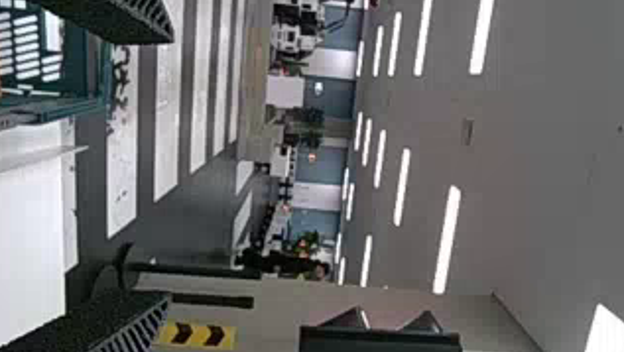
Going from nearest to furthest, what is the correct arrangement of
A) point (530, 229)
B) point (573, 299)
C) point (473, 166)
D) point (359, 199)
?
point (573, 299) → point (530, 229) → point (473, 166) → point (359, 199)

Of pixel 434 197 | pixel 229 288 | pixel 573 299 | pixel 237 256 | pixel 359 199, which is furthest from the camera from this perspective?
pixel 359 199

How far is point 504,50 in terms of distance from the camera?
3.524 m

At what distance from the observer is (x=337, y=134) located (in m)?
14.648

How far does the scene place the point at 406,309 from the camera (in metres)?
3.023

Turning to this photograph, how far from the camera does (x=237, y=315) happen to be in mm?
2817

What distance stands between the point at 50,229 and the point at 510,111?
339.6cm

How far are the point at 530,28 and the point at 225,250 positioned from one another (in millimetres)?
5065

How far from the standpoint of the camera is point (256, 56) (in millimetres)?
7162

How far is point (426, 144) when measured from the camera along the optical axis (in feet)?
18.693

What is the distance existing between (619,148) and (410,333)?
1421 millimetres

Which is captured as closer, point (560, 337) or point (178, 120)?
point (560, 337)

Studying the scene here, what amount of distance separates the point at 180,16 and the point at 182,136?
1021 mm

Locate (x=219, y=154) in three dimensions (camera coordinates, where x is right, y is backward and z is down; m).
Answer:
(-1.173, -5.502, -0.279)

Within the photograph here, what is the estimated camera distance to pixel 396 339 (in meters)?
1.856

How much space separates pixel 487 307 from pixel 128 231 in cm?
259.4

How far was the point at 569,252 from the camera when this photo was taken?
2416 millimetres

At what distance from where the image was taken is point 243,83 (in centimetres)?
677.2

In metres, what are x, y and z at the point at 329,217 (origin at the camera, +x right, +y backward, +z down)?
(0.635, -15.093, 1.451)

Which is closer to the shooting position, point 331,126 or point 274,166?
point 274,166

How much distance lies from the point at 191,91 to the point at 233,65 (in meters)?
1.930

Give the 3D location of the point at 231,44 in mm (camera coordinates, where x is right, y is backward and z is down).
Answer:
(-1039, -5531, -1709)

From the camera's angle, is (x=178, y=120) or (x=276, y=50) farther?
(x=276, y=50)
